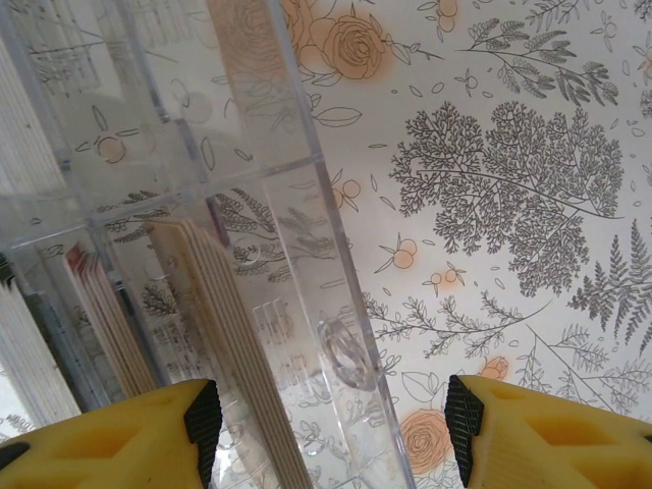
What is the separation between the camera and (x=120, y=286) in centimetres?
15.6

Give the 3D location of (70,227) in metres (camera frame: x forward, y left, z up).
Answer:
(0.147, 0.096, 0.006)

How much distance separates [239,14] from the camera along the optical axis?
0.514 feet

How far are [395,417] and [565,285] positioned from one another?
0.422 feet

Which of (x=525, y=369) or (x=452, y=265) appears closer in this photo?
(x=452, y=265)

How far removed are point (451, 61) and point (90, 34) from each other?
15.4 cm

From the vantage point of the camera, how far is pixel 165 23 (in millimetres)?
148

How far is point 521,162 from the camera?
21.2 centimetres

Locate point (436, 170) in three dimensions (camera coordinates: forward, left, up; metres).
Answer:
(0.196, -0.053, 0.036)

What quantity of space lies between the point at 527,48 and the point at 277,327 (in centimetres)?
18.9

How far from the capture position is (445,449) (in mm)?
222

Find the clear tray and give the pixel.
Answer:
(307, 256)

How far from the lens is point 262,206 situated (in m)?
0.170

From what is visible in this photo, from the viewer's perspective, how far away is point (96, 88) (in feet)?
0.472

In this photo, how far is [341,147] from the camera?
17.8 centimetres

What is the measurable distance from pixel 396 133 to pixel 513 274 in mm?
105

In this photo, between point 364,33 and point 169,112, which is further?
point 364,33

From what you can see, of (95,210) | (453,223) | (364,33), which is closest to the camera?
(95,210)
